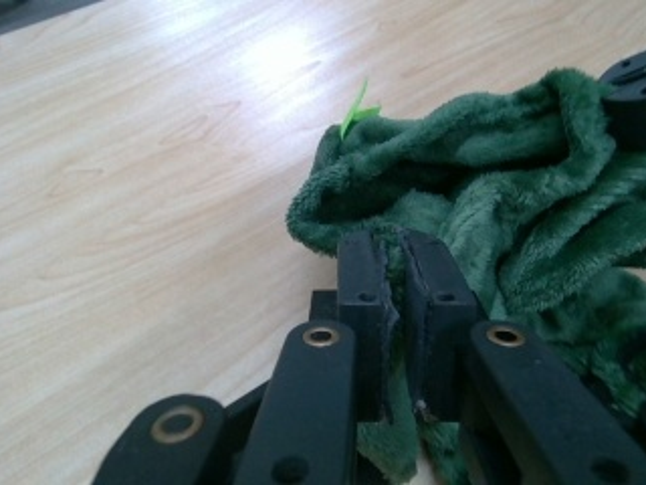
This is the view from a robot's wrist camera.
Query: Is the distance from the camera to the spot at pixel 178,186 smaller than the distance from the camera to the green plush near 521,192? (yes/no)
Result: no
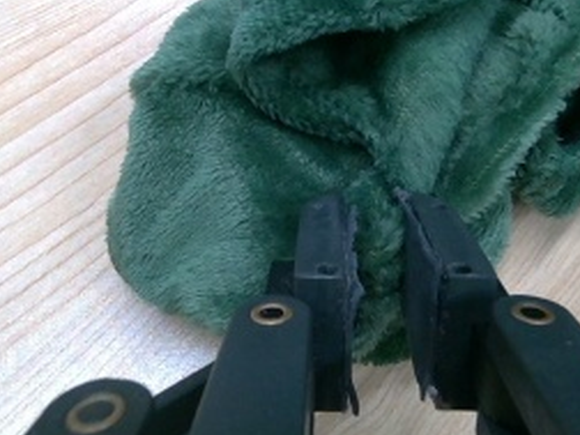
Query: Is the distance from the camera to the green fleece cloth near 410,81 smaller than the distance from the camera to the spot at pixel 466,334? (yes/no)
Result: no
